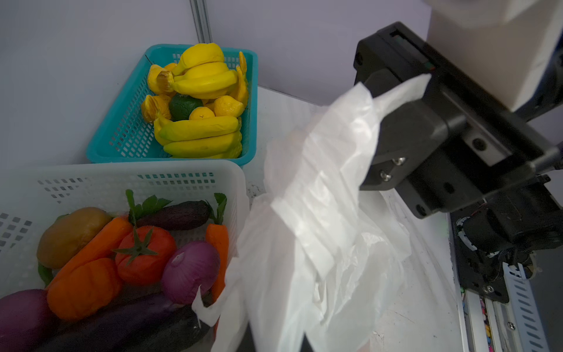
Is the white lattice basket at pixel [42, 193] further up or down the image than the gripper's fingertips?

Up

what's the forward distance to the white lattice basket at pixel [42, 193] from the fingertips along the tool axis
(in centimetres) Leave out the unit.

19.4

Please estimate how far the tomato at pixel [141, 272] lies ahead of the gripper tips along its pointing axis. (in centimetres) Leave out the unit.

11.5

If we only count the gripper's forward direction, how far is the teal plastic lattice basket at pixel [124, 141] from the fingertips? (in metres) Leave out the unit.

0.294

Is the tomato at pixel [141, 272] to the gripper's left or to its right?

left

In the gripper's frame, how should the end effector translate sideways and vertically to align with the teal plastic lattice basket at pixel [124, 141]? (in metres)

left: 0.277; down: 0.026

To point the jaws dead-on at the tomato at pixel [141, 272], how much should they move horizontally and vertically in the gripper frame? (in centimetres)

left: 17.1; down: 13.3

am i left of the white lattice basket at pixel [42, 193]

No

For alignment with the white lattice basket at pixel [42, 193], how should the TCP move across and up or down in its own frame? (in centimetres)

left: 34.7; down: 7.0

